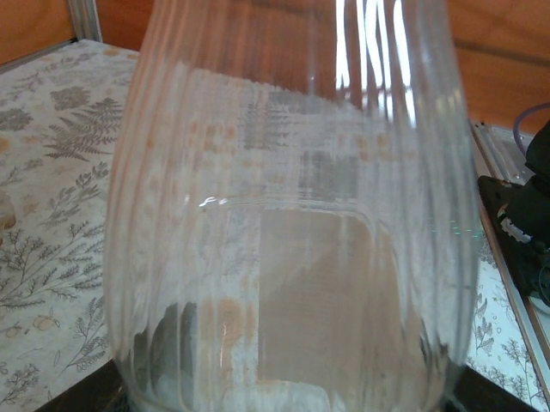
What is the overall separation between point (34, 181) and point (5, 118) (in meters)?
0.14

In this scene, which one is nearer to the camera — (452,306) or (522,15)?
(452,306)

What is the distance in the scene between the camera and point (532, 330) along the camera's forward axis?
30.5 centimetres

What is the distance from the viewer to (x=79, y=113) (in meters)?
0.45

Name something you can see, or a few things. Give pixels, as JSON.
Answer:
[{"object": "bottle", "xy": [292, 258]}]

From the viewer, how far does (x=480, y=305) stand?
31.9 cm

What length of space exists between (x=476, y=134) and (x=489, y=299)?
379mm

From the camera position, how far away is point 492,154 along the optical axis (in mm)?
549

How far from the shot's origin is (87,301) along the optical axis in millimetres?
261

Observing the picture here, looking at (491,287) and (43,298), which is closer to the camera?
(43,298)

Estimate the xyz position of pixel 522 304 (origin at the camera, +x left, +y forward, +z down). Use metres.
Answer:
(-0.244, 0.328, 0.098)

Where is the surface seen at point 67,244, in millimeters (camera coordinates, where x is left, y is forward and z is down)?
(185, 296, 35)

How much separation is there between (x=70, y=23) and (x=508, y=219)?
2.694ft

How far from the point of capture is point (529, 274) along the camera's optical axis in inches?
13.56

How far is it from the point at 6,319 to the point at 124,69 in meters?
0.46

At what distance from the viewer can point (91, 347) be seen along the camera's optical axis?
236 mm

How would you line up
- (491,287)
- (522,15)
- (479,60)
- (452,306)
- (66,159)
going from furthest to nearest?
1. (479,60)
2. (522,15)
3. (66,159)
4. (491,287)
5. (452,306)

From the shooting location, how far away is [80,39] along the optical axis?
67.0 cm
